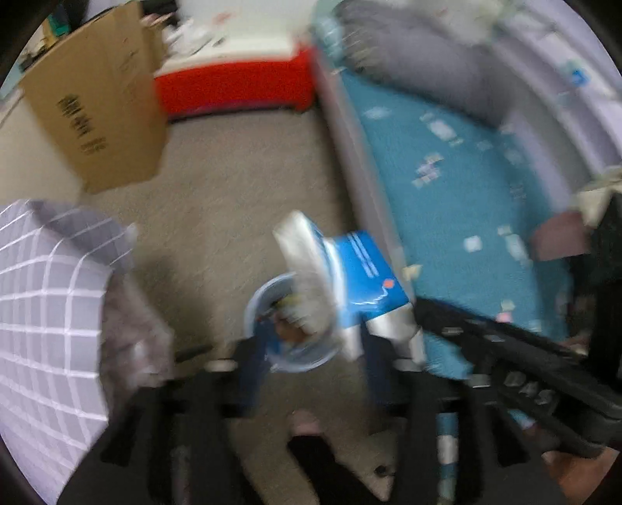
Which of these two is further from the camera: the spot at <478, 288>, the spot at <144, 237>? Return JSON. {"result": "spot at <144, 237>"}
The spot at <186, 308> closer than 0.38 m to the lens? Return JSON. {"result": false}
which one is more distant the spot at <263, 113> or the spot at <499, 296>
Return JSON. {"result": "spot at <263, 113>"}
Find the distance between the spot at <244, 314> and the camera. [metres] Return JSON. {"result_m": 0.799}
What's the range from the camera to the spot at <273, 80>? [metres] Return JSON. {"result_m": 0.901}
Between the spot at <244, 314> and the spot at <478, 288>, how far is it? [metres] Return JSON. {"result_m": 0.735}
